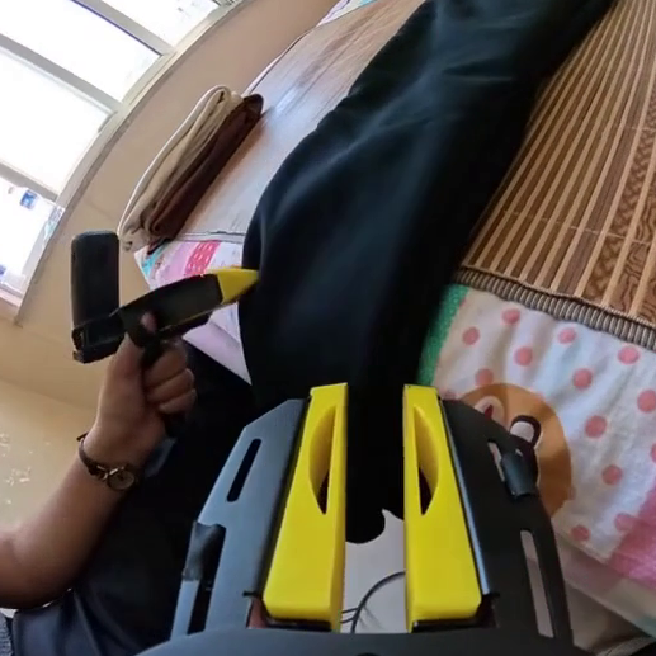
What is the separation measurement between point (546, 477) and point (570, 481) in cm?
1.3

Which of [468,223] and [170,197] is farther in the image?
[170,197]

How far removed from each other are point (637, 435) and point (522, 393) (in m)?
0.064

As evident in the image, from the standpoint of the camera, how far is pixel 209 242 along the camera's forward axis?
0.600 meters

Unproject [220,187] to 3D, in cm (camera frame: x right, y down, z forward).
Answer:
(-24.4, -32.2, 77.6)

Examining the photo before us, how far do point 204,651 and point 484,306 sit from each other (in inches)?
8.11

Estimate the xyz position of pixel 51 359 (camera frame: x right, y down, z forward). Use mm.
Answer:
(-1454, 94, 1577)

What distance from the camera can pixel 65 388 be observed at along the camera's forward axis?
164.4cm

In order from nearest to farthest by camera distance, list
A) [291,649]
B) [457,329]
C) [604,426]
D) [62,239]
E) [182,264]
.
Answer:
[291,649] < [604,426] < [457,329] < [182,264] < [62,239]

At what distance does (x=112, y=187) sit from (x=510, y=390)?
1.980 meters

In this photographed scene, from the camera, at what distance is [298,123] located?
0.617 m

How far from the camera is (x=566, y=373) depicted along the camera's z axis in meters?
0.155

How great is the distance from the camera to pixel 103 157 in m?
1.514

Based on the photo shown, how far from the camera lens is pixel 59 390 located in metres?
1.622

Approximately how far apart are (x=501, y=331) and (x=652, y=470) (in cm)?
10.9

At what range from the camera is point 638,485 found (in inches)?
4.50

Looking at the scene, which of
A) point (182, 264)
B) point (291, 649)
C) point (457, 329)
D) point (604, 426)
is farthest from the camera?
point (182, 264)

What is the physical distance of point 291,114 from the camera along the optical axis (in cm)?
68.7

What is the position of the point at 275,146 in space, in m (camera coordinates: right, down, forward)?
(-0.101, -0.339, 0.633)

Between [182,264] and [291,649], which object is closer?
[291,649]

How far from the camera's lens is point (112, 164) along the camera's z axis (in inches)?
60.86

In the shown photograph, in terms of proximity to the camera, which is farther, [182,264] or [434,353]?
[182,264]

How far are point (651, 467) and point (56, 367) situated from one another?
85.73 inches
